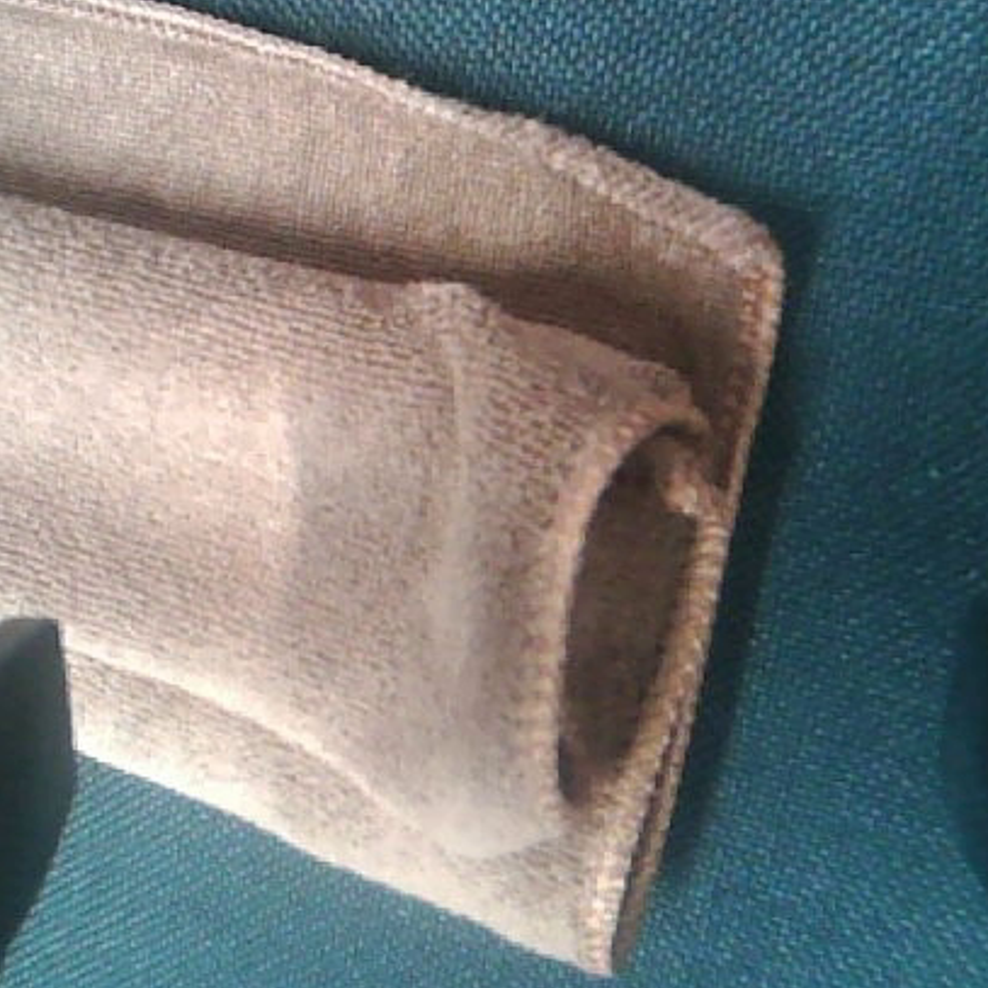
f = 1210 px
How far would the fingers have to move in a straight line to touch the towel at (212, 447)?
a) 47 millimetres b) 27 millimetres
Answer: a
